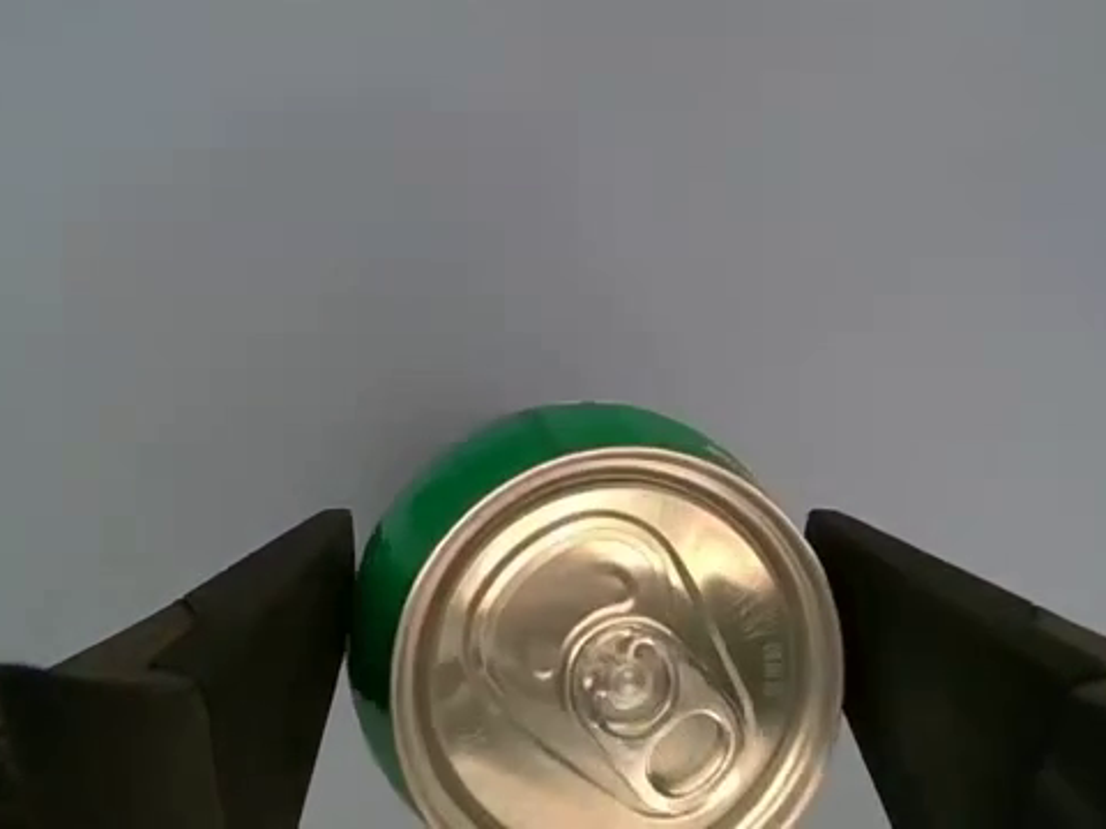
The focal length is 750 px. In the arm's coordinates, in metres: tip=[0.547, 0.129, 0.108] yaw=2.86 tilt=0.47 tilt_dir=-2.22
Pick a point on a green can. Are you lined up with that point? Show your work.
Green can: pixel (591, 620)
Going straight down, the gripper lands at: (582, 545)
Gap right in the image ≈ -0.007 m
Gap up in the image ≈ -0.006 m
Image right, in the arm's axes = (cos(yaw), sin(yaw)) = (cos(2.86), sin(2.86)) = (-0.961, 0.278)
Image up, in the arm's axes = (-sin(yaw), cos(yaw)) = (-0.278, -0.961)
Move = gap right * image right + gap up * image up = -0.007 * (-0.961, 0.278) + (-0.006) * (-0.278, -0.961) = (0.008, 0.004) m
Target = tip + move = (0.547, 0.129) + (0.008, 0.004) = (0.555, 0.133) m
Distance to move = sqrt(0.008^2 + 0.004^2) = 0.009 m
Lined up (within 0.02 m)? 0.009 < 0.02, so yes
